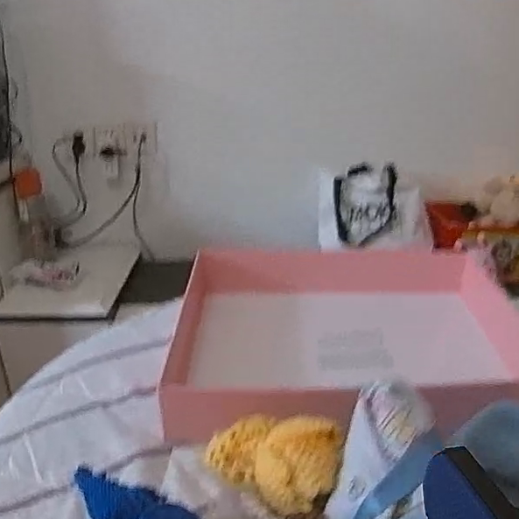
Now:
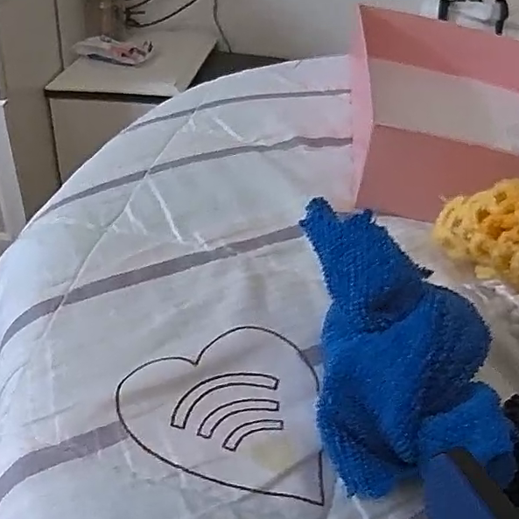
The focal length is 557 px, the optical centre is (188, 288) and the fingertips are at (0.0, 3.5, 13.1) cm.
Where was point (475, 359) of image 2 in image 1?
out of view
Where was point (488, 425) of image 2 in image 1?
out of view
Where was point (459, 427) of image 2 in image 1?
out of view
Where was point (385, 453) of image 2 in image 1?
out of view
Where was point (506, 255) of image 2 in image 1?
[240, 473]
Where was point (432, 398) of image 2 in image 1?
out of view
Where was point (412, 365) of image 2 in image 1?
out of view
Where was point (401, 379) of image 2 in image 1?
out of view
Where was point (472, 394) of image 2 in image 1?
out of view
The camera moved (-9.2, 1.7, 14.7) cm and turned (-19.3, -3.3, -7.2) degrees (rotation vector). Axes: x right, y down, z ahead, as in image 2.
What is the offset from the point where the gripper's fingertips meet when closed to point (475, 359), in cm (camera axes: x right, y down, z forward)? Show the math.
Match in image 1: out of view, so can't triangulate
Depth ~ 16.0 cm
Right of the camera ~ 9.2 cm
Down from the camera ~ 2.3 cm
From the fingertips = (right, down, depth) - fingertips = (9.2, 2.3, 16.0) - (0.0, 3.5, 13.1) = (9.2, -1.2, 2.9) cm
Is that point where the fingertips would close? no
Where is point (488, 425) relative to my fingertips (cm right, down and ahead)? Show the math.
Match in image 1: out of view, so can't triangulate
Depth ~ 13.9 cm
Right of the camera ~ 8.6 cm
Down from the camera ~ 3.9 cm
From the fingertips = (right, down, depth) - fingertips = (8.6, 3.9, 13.9) - (0.0, 3.5, 13.1) = (8.6, 0.4, 0.8) cm
Is that point where the fingertips would close? no
